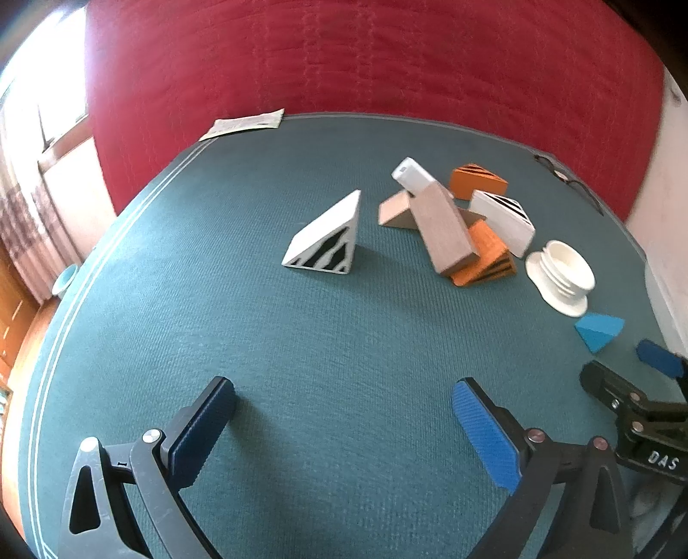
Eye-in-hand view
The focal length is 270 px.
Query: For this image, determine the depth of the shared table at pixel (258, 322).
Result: 13.7 centimeters
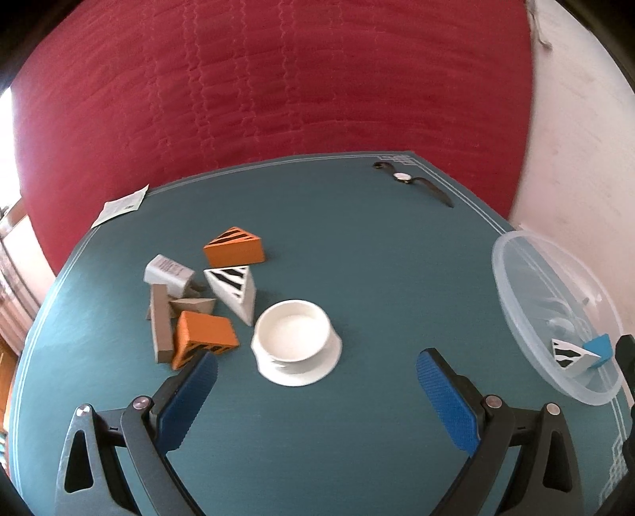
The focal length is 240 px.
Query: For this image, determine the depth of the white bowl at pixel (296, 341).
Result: 16.6 centimeters
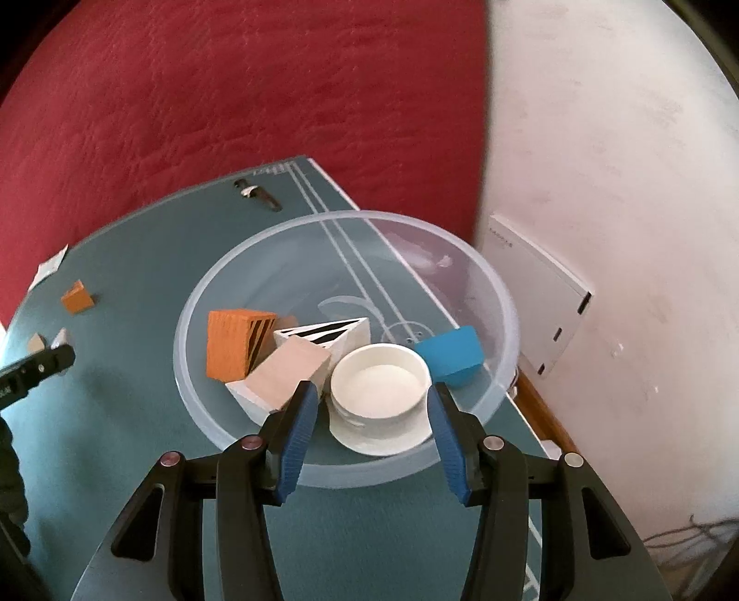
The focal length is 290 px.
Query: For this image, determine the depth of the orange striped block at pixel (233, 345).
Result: 15.1 centimeters
